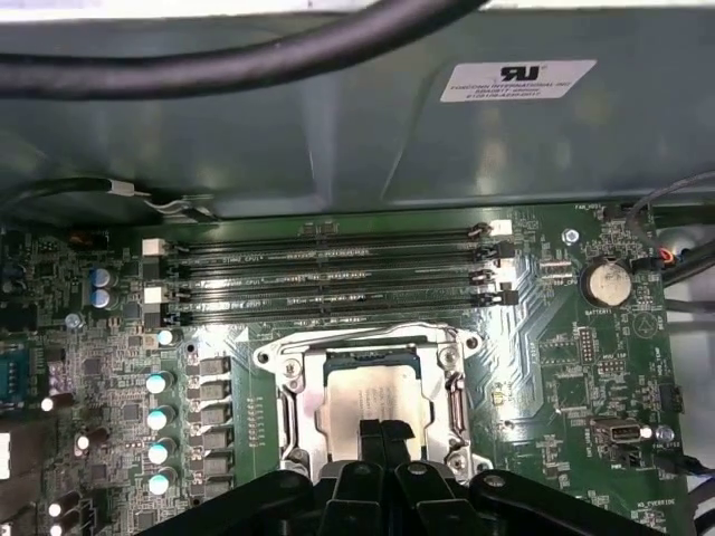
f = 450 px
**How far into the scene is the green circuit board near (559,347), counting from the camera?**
About 205 millimetres

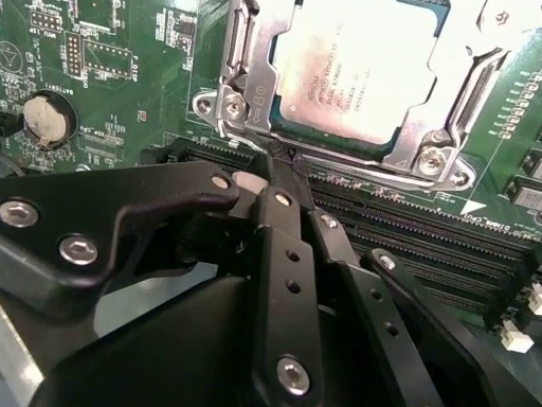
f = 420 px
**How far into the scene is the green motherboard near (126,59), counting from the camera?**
About 152 millimetres

